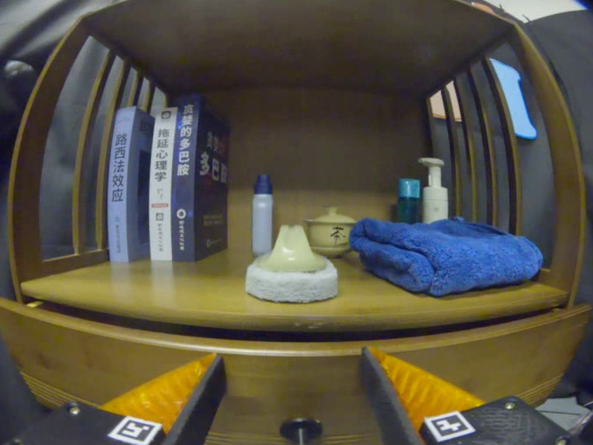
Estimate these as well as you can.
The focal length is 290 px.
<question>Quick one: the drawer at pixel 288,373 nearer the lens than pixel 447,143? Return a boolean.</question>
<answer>true</answer>
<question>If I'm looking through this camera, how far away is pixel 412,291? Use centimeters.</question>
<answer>~22.0 centimeters</answer>
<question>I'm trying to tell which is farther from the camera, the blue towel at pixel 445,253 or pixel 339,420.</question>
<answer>the blue towel at pixel 445,253</answer>
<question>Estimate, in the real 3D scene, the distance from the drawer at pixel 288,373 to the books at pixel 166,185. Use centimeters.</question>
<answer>~31.8 centimeters</answer>
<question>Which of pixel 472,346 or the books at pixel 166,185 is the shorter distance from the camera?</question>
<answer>pixel 472,346</answer>
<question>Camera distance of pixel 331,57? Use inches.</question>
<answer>~15.5 inches</answer>
